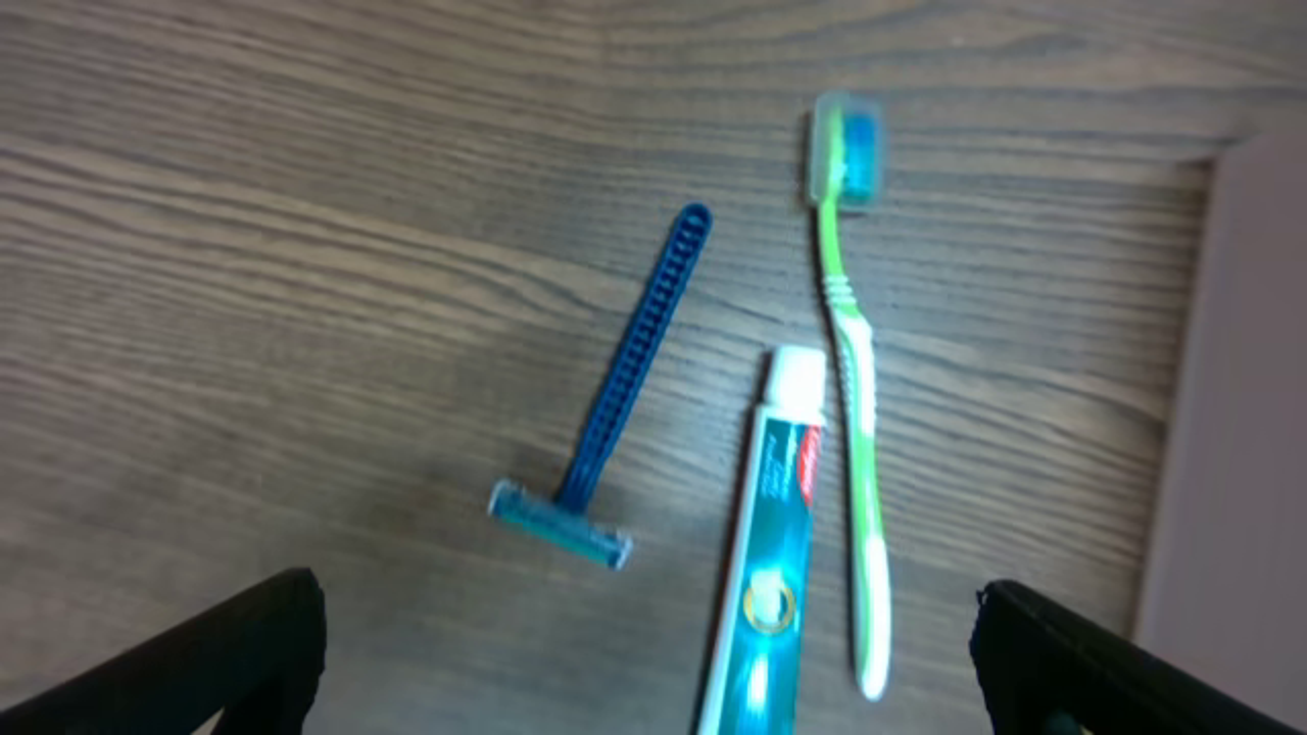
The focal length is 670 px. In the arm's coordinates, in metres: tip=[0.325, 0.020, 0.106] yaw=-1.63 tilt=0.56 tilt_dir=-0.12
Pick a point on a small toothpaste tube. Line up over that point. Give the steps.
Small toothpaste tube: pixel (750, 697)
Going straight down, the gripper lands at: (638, 516)
Offset right in the picture ≈ 0.033 m
Offset up in the picture ≈ -0.050 m
Picture right, in the arm's axes = (cos(yaw), sin(yaw)) = (cos(-1.63), sin(-1.63)) = (-0.059, -0.998)
Picture up, in the arm's axes = (-sin(yaw), cos(yaw)) = (0.998, -0.059)
Move = offset right × picture right + offset up × picture up = 0.033 × (-0.059, -0.998) + (-0.050) × (0.998, -0.059) = (-0.052, -0.030) m
Goal = tip + move = (0.325, 0.020) + (-0.052, -0.030) = (0.273, -0.010) m
Length of the move = √((-0.052)² + (-0.030)²) = 0.060 m
Lined up to begin with (within 0.02 m)? 0.060 ≥ 0.02, so no
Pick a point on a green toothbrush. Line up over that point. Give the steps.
Green toothbrush: pixel (842, 156)
Going straight down, the gripper lands at: (638, 516)
Offset right in the picture ≈ 0.062 m
Offset up in the picture ≈ 0.112 m
Picture right, in the arm's axes = (cos(yaw), sin(yaw)) = (cos(-1.63), sin(-1.63)) = (-0.059, -0.998)
Picture up, in the arm's axes = (-sin(yaw), cos(yaw)) = (0.998, -0.059)
Move = offset right × picture right + offset up × picture up = 0.062 × (-0.059, -0.998) + 0.112 × (0.998, -0.059) = (0.108, -0.068) m
Goal = tip + move = (0.325, 0.020) + (0.108, -0.068) = (0.433, -0.048) m
Length of the move = √(0.108² + (-0.068)²) = 0.128 m
Lined up to begin with (within 0.02 m)? 0.128 ≥ 0.02, so no
